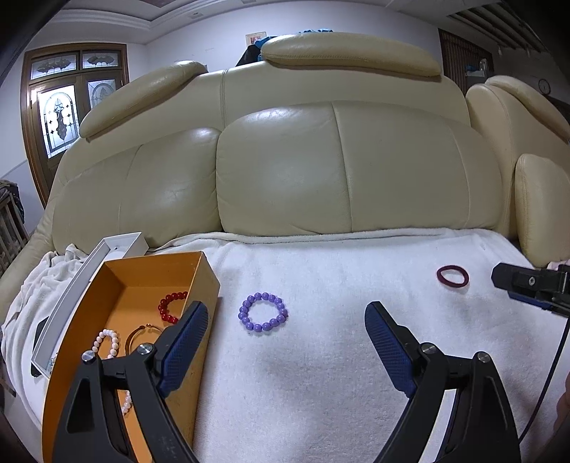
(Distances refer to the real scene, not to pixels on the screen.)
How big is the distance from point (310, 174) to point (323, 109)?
0.15 meters

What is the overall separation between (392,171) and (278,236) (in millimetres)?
231

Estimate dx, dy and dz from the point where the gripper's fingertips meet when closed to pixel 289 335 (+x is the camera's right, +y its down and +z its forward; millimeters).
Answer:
(6, 62, 88)

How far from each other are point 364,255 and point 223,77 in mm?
559

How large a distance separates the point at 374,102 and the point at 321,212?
0.32m

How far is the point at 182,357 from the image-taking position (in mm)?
80

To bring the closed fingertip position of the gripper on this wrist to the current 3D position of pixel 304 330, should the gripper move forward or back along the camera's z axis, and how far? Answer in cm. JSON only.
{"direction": "forward", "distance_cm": 9.1}

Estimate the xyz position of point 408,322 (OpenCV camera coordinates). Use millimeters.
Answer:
(140, 88, 207)

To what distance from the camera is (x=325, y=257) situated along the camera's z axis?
32.1 cm

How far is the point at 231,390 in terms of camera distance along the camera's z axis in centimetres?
17.2

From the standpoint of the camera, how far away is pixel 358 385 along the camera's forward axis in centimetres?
16.2

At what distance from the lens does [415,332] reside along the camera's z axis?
0.637 feet

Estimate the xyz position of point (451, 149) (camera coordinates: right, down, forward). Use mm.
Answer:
(345, -196, 321)

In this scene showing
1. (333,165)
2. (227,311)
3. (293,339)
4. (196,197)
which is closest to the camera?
(293,339)

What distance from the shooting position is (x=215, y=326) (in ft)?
0.77

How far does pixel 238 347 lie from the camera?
0.21 m

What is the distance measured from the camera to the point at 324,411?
147 mm

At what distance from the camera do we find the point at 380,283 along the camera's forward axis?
26.1 centimetres

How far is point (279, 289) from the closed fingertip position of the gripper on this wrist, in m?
0.15

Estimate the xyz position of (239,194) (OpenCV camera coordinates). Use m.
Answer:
(-0.083, -0.090, 0.389)

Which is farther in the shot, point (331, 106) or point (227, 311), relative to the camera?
point (331, 106)

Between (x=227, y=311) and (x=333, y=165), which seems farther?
(x=333, y=165)

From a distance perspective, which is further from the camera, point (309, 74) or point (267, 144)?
point (309, 74)

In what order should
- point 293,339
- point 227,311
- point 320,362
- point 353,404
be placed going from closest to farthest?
point 353,404, point 320,362, point 293,339, point 227,311

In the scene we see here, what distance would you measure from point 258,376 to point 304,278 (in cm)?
14.3

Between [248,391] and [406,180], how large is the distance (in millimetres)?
385

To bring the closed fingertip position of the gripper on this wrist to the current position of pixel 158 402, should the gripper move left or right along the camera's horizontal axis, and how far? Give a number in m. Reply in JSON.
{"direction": "left", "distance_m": 0.038}
